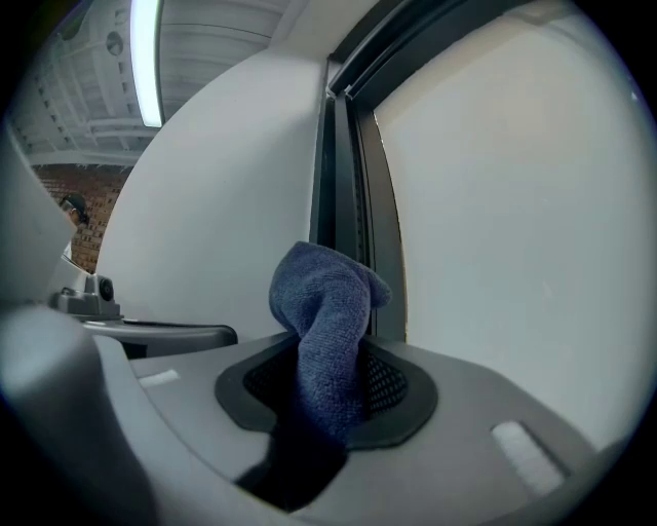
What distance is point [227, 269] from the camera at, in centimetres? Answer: about 16.3 cm
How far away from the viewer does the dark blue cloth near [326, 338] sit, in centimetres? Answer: about 7.7 cm
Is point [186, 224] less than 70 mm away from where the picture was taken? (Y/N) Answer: N
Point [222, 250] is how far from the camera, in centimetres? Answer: about 16.3 cm
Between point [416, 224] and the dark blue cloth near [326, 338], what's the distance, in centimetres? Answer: about 16.9 cm
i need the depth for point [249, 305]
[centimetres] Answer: about 16.8 cm
